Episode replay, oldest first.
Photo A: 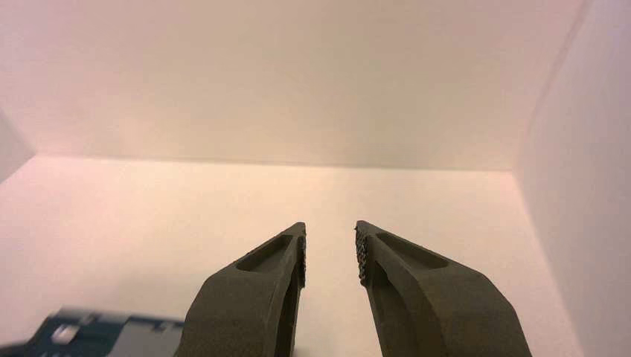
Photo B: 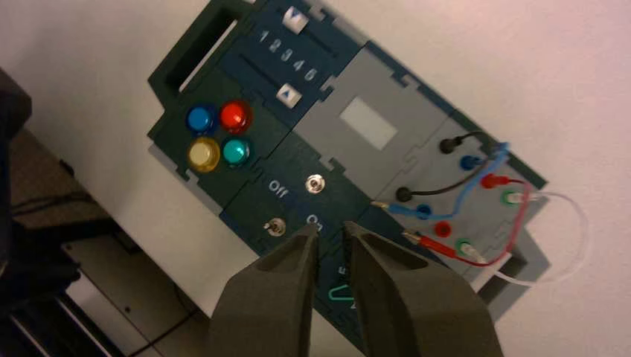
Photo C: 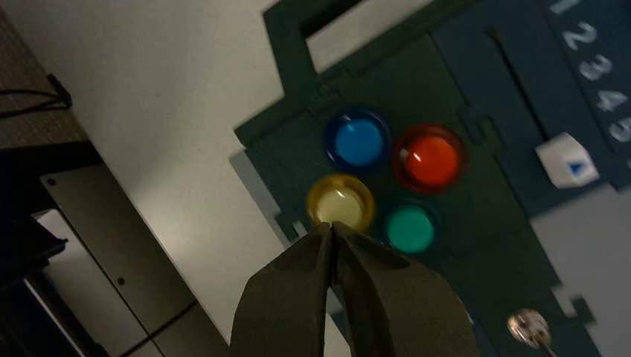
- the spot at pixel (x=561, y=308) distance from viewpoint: 15.2 centimetres
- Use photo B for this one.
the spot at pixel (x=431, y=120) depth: 27.5 centimetres
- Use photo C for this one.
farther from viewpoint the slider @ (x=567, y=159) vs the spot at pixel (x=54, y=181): the spot at pixel (x=54, y=181)
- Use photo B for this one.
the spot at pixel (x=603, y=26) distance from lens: 34.2 centimetres
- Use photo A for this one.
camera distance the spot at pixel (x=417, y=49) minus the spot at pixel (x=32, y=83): -15.4 centimetres
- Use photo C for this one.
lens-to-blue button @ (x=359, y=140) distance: 13.9 centimetres
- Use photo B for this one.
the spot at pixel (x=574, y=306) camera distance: 33.7 centimetres
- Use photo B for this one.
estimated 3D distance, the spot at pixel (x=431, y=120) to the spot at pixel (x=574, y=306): 26.7 centimetres
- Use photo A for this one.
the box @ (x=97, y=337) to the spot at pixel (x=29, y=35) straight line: 56.6 centimetres
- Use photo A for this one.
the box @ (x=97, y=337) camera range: 36.6 centimetres
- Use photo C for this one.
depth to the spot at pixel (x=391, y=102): 14.2 centimetres
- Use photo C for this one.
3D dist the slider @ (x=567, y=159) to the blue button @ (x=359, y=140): 8.4 centimetres
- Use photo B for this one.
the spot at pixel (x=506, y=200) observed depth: 26.1 centimetres
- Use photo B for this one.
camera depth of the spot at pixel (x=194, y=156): 29.4 centimetres
